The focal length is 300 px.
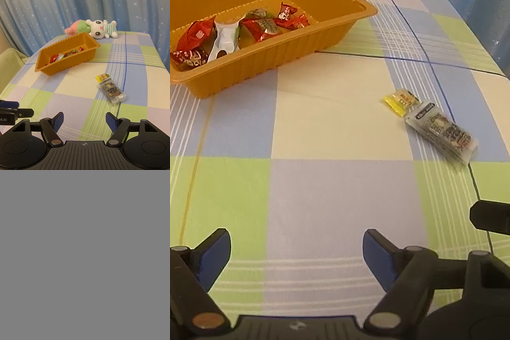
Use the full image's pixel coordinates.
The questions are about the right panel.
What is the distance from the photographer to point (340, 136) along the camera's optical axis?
1.028 feet

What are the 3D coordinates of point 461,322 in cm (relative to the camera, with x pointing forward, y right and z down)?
(5.9, 2.9, 3.5)

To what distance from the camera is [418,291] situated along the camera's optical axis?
0.246 feet

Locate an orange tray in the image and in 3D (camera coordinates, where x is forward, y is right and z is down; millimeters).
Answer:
(264, 67), at (330, -85, -120)

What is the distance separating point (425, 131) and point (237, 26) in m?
0.27

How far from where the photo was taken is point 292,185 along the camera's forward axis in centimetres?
27.1

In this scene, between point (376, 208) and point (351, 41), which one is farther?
point (351, 41)

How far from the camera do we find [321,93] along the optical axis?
1.124ft

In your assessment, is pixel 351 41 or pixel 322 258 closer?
pixel 322 258

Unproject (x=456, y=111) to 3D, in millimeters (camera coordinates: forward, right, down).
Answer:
(373, 155, -74)

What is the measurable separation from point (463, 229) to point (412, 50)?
11.03 inches

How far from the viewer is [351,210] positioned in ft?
0.89

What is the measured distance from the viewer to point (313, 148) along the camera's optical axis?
0.30m

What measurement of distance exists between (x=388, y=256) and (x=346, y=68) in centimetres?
31.3

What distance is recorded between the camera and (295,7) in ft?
1.40

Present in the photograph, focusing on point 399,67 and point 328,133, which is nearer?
point 328,133

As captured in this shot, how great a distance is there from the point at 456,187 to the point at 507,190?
7.8 centimetres

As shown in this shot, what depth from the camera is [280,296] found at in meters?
0.22
